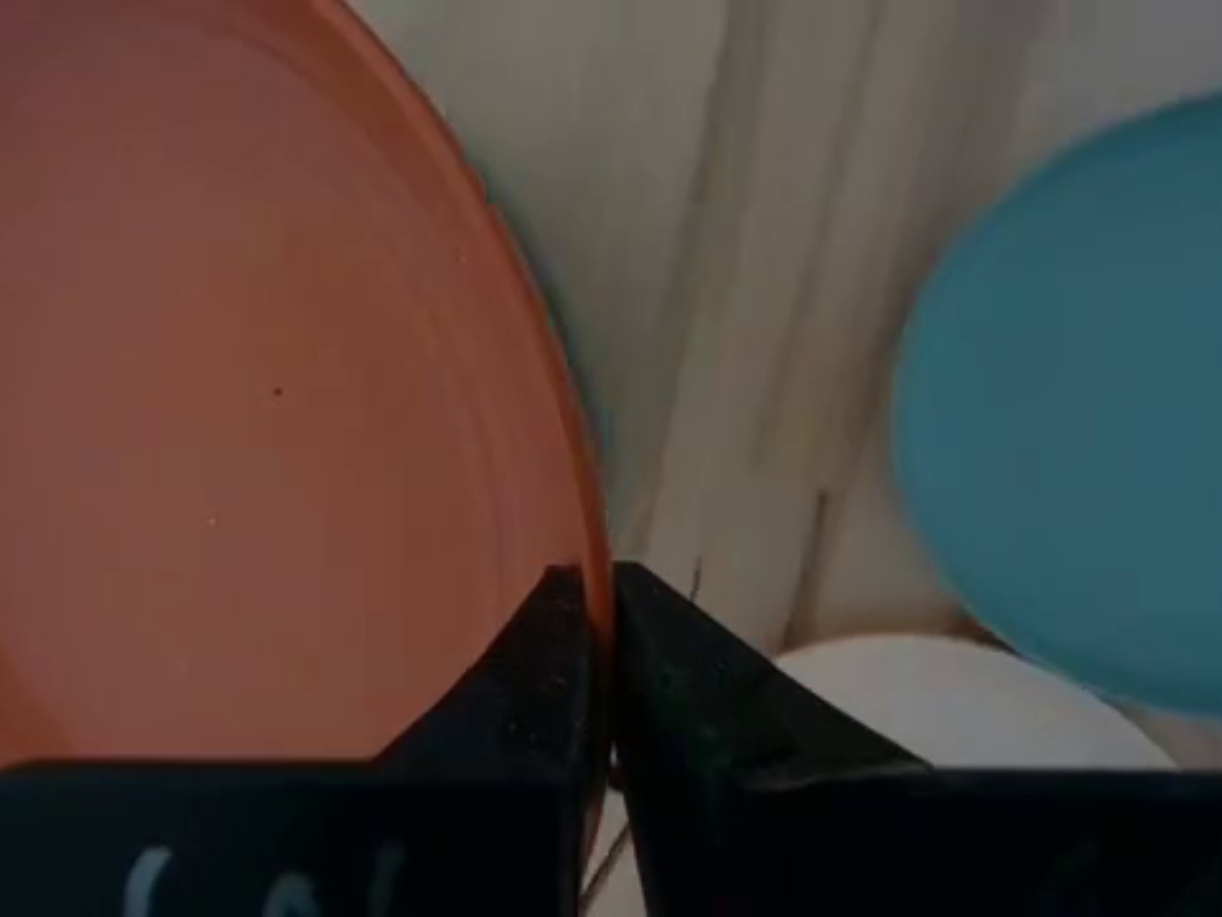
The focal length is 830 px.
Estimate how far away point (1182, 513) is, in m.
0.258
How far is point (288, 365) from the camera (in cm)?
13.8
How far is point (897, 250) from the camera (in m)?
0.286
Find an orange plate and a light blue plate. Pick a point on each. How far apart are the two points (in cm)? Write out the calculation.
Orange plate: at (156, 475), depth ≈ 15.5 cm
Light blue plate: at (1118, 380), depth ≈ 26.1 cm
Difference in the image plane ≈ 26.0 cm
Depth difference = 26.1 - 15.5 = 10.6 cm
Total distance = √(difference in the image plane² + depth difference²) = √(26.0² + 10.6²) = 28.1 cm
